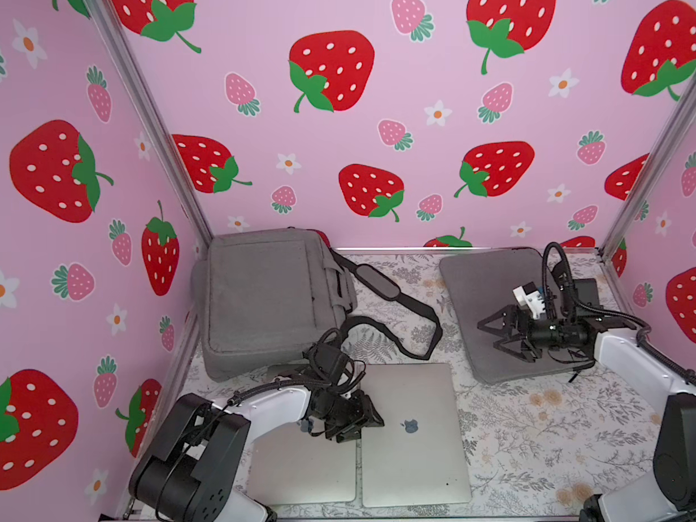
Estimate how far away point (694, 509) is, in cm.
47.0
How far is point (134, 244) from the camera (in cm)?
89.2
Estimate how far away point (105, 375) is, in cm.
80.1
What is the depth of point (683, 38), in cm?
83.0
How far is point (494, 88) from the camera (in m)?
0.913
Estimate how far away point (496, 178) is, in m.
1.100
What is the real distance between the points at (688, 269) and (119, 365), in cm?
124.6
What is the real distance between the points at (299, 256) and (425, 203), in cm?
37.9
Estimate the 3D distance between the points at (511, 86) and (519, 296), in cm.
46.8
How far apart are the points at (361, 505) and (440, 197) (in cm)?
78.3
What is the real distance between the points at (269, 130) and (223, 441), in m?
0.765
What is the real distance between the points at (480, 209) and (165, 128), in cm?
81.6
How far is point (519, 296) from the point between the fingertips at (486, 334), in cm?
10.4
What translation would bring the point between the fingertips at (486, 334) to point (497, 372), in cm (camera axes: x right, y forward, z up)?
4.9, 9.4, -9.8
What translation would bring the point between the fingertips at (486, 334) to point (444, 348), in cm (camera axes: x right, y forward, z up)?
-6.5, 16.8, -5.2
